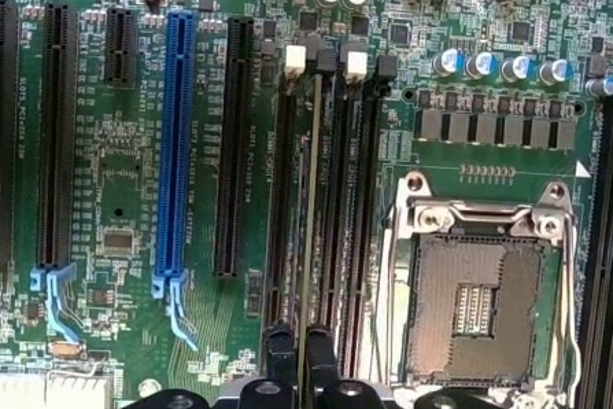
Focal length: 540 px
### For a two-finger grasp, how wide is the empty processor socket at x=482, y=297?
4.9 centimeters

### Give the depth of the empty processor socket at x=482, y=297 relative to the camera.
20.5 centimeters

